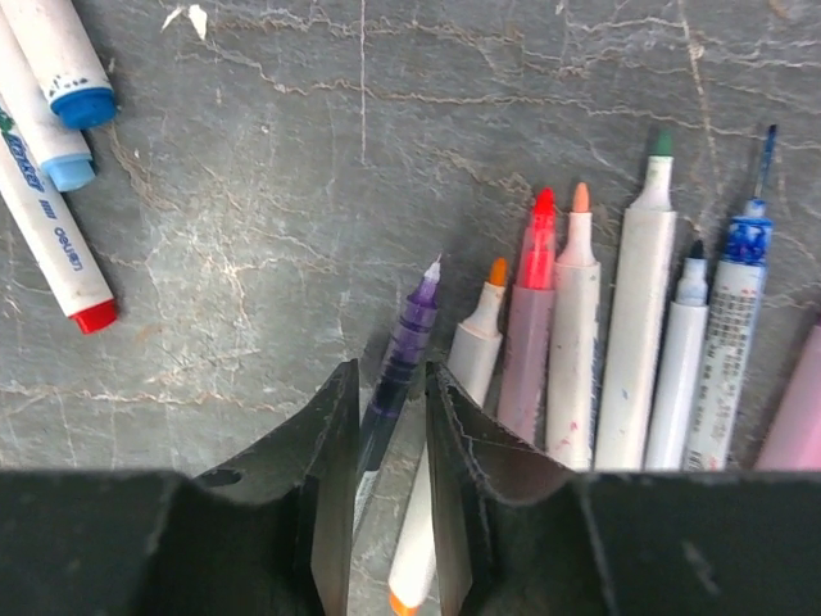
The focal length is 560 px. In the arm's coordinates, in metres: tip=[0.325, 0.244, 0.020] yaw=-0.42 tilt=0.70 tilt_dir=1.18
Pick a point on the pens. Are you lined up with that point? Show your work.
Pens: pixel (640, 321)
Spot straight below the gripper: (393, 371)
Error right in the picture ≈ 0.065 m
Error up in the picture ≈ 0.014 m
Picture right, in the arm's axes = (cos(yaw), sin(yaw)) = (cos(-0.42), sin(-0.42)) = (0.913, -0.408)
Picture up, in the arm's axes = (-sin(yaw), cos(yaw)) = (0.408, 0.913)
Move = error right · picture right + error up · picture up = 0.065 · (0.913, -0.408) + 0.014 · (0.408, 0.913) = (0.065, -0.014) m
Goal = tip + move = (0.325, 0.244) + (0.065, -0.014) = (0.390, 0.230) m
Distance to move = √(0.065² + (-0.014)²) = 0.066 m
Lined up (within 0.02 m)? 0.066 ≥ 0.02, so no
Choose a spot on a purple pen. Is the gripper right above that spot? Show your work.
Purple pen: pixel (407, 347)
Spot straight below the gripper: (393, 371)
Error right in the picture ≈ 0.003 m
Error up in the picture ≈ 0.007 m
Picture right, in the arm's axes = (cos(yaw), sin(yaw)) = (cos(-0.42), sin(-0.42)) = (0.913, -0.408)
Picture up, in the arm's axes = (-sin(yaw), cos(yaw)) = (0.408, 0.913)
Move = error right · picture right + error up · picture up = 0.003 · (0.913, -0.408) + 0.007 · (0.408, 0.913) = (0.006, 0.005) m
Goal = tip + move = (0.325, 0.244) + (0.006, 0.005) = (0.331, 0.249) m
Distance to move = √(0.006² + 0.005²) = 0.008 m
Lined up (within 0.02 m)? 0.008 < 0.02, so yes
